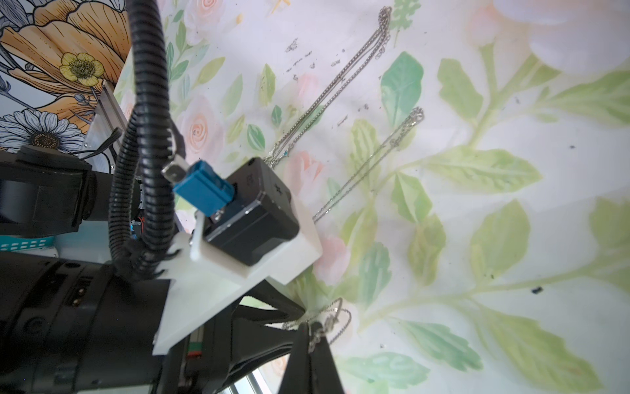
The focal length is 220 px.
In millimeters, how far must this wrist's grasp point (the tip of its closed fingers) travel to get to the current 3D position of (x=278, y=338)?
66

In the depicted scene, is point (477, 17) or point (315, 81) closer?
point (477, 17)

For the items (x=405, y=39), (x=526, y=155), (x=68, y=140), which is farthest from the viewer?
(x=68, y=140)

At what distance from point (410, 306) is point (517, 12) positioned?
192 mm

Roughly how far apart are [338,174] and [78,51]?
0.567 m

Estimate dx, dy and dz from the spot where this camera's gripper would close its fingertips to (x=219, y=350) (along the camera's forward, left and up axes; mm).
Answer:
(22, 49, -21)

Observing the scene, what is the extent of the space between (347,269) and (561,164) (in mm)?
144

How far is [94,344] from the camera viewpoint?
0.099m

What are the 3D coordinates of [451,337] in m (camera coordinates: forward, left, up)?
(0.144, -0.093, -0.080)

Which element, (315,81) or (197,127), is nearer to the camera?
(315,81)

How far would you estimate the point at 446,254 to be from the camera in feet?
0.488

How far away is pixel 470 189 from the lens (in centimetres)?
14.5

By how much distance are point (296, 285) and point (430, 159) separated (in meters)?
0.146

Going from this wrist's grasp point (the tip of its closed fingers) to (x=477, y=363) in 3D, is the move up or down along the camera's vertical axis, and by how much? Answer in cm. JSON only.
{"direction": "down", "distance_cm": 4.1}

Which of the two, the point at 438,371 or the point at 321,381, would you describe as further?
the point at 438,371

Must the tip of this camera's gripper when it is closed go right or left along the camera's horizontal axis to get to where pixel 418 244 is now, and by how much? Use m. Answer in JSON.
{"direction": "right", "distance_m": 0.078}

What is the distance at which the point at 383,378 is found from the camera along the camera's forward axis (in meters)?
0.162

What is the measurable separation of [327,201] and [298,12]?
18.7cm

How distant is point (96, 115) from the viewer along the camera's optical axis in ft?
1.537

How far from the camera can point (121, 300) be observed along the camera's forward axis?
4.39 inches

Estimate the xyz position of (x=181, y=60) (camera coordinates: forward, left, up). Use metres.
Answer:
(0.325, 0.188, 0.200)

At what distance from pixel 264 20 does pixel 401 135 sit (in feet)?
0.678

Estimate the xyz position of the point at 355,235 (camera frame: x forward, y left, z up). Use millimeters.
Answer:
(180, -38, -22)

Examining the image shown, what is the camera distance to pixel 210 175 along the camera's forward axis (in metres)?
0.078

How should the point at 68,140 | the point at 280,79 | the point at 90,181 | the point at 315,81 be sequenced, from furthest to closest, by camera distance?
the point at 68,140, the point at 90,181, the point at 280,79, the point at 315,81

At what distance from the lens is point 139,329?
10.9 centimetres

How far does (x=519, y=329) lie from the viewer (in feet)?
0.422
